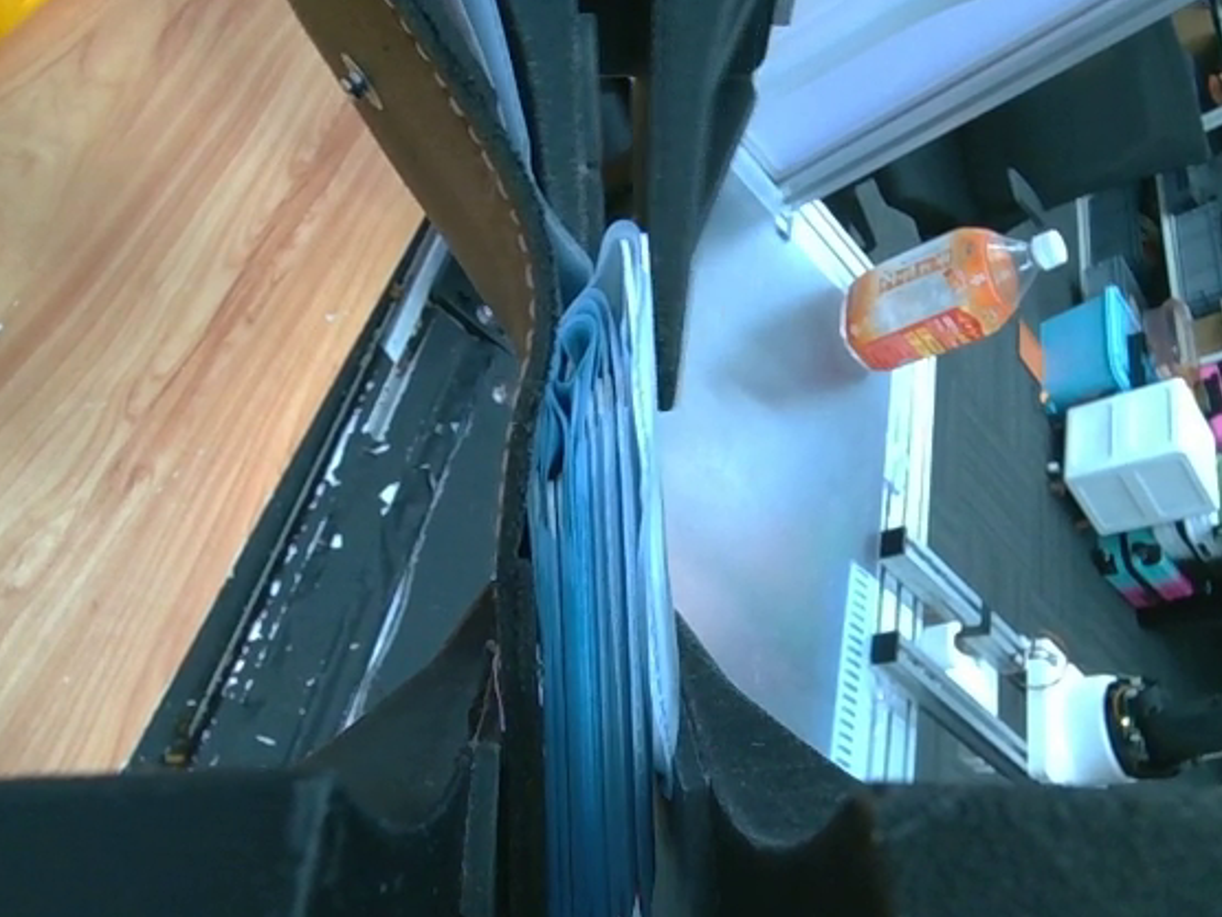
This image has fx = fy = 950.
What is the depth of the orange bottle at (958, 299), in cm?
89.0
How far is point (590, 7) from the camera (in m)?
0.125
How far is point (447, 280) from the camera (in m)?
0.587
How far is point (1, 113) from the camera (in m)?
0.421
